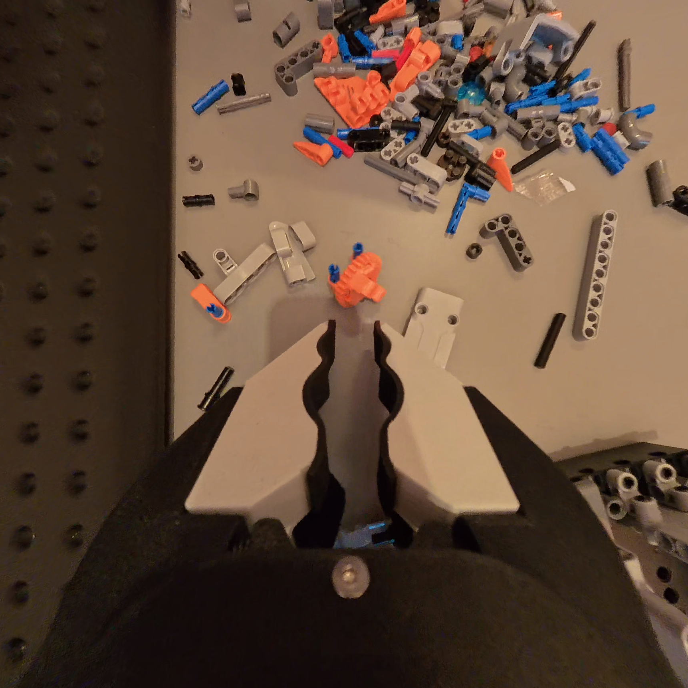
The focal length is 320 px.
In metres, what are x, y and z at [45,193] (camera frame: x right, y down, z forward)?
(-0.146, -0.073, 0.166)

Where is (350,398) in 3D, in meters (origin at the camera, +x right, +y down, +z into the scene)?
(0.004, 0.029, 0.165)

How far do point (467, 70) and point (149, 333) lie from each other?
0.224 meters

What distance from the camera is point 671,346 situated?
6.39 inches

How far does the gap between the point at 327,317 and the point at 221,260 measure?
0.216 ft

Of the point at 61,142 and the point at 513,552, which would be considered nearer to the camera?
the point at 513,552

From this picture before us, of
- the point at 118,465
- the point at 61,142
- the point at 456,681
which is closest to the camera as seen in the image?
the point at 456,681

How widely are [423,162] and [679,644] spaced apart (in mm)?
208

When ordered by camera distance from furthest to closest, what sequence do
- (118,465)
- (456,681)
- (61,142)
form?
(61,142), (118,465), (456,681)

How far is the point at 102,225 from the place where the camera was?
0.162m

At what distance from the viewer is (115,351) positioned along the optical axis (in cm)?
15.3

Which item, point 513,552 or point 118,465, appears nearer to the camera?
point 513,552

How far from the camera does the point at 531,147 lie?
0.181 metres

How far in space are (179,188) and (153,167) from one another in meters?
0.015

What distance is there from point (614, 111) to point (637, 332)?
130mm

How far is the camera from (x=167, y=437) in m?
0.162

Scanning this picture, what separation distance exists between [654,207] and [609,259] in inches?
1.89

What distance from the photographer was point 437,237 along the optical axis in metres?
0.177

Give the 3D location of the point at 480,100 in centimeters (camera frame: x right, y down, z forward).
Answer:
(7.8, -13.8, 18.6)

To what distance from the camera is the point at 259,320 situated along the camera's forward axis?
17.3cm

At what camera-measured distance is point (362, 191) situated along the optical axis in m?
0.183

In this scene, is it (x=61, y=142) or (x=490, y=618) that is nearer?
(x=490, y=618)

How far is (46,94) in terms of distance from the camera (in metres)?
0.174
